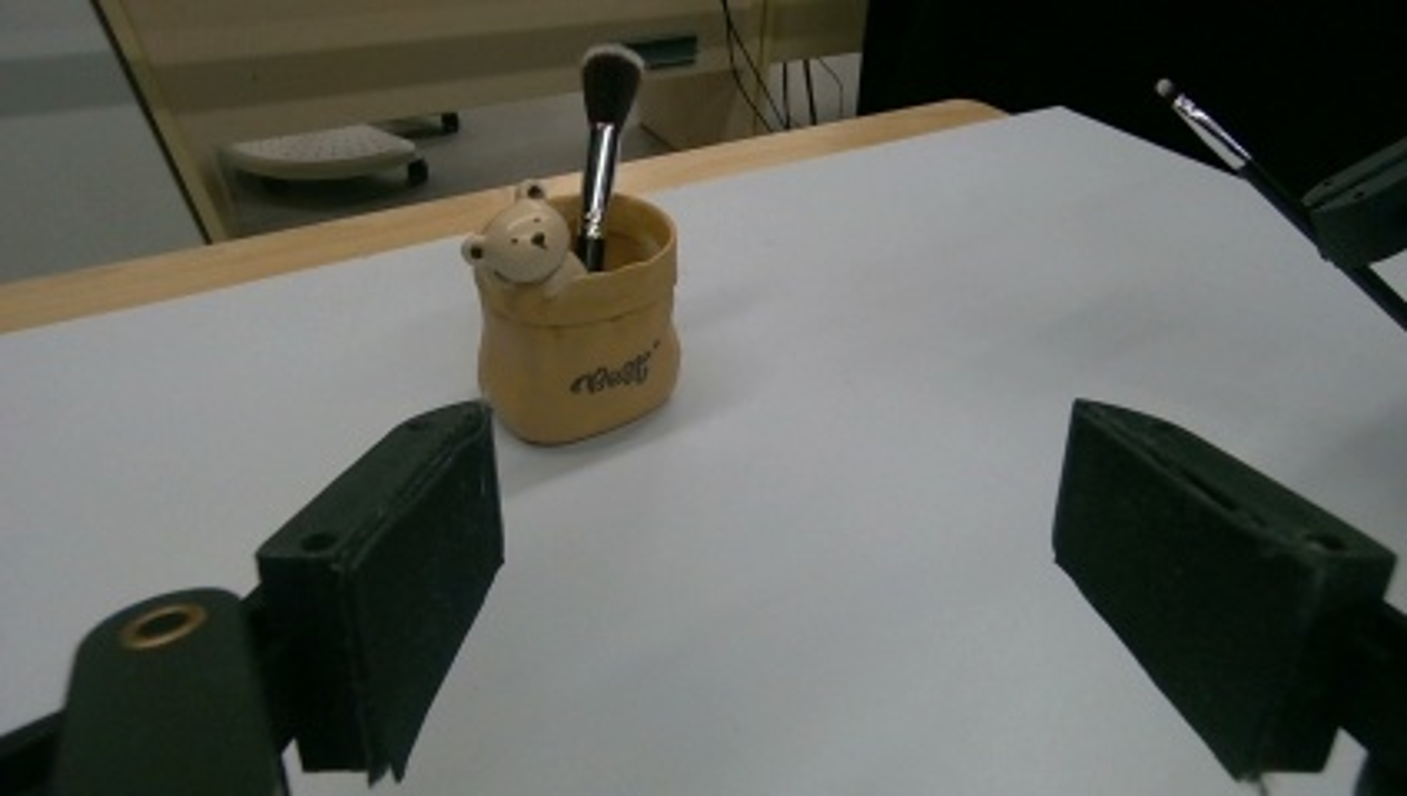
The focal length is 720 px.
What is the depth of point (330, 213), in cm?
170.5
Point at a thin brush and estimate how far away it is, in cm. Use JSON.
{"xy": [612, 67], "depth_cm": 28.5}
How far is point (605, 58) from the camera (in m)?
0.284
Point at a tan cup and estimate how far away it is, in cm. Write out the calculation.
Location: (579, 346)
Endpoints: (487, 323), (673, 317)
Apparent span = √((673 - 487)² + (323 - 317)²) = 186 px
Physical span ≈ 7.1 cm
Depth = focal length · physical span / apparent span = 720 · 7.1 / 186 = 27.5 cm
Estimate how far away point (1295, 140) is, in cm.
106.5
